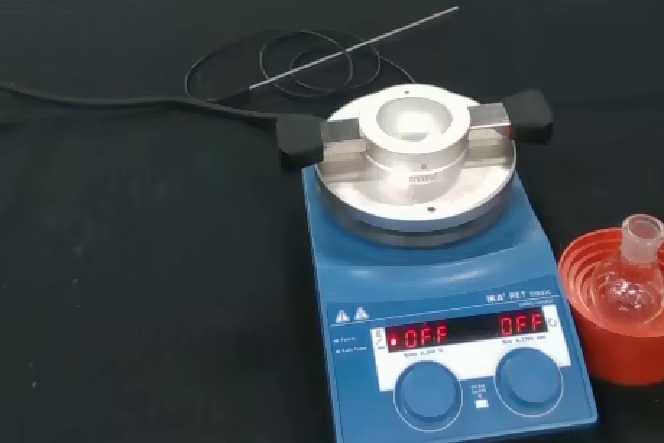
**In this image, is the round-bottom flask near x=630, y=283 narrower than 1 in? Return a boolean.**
False

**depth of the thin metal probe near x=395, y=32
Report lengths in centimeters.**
Approximately 89.9 cm.

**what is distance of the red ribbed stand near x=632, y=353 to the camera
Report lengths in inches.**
Approximately 22.1 in.

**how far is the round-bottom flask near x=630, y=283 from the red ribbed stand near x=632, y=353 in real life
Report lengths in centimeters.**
Approximately 4.5 cm.

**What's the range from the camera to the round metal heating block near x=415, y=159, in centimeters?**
Approximately 58.3 cm.

